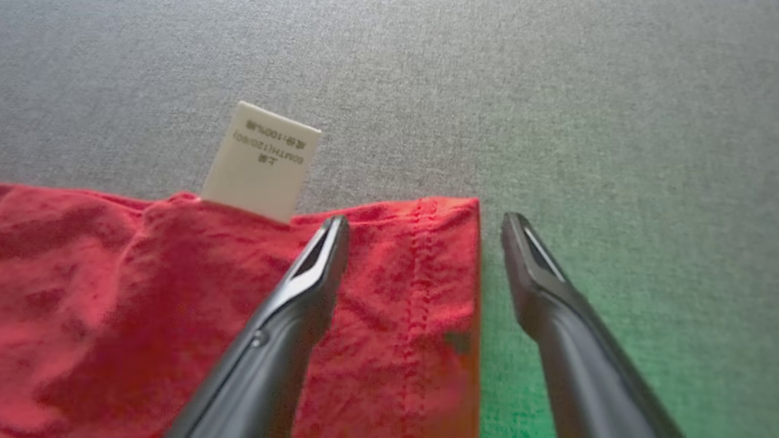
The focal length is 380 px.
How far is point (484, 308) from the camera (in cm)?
11.0
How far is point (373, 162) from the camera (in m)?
0.135
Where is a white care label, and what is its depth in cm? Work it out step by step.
Position in the image: (261, 160)
Endpoints: (244, 209), (280, 115)
Span in pixels = √((280 - 244)² + (209 - 115)²) = 101 px
Physical span ≈ 3.2 cm
Depth = focal length × physical span / span in pixels = 380 × 3.2 / 101 = 12.0 cm
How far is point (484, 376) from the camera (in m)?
0.102
